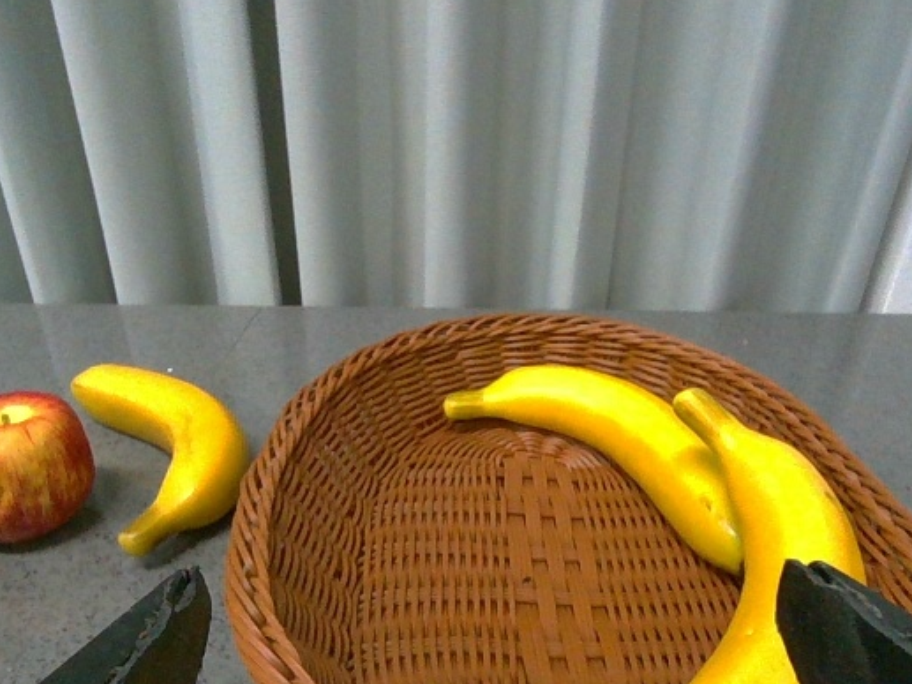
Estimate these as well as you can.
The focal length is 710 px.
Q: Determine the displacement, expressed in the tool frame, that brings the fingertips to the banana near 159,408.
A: left by 6.0 in, down by 4.8 in, forward by 10.7 in
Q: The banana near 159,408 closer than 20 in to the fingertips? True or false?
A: true
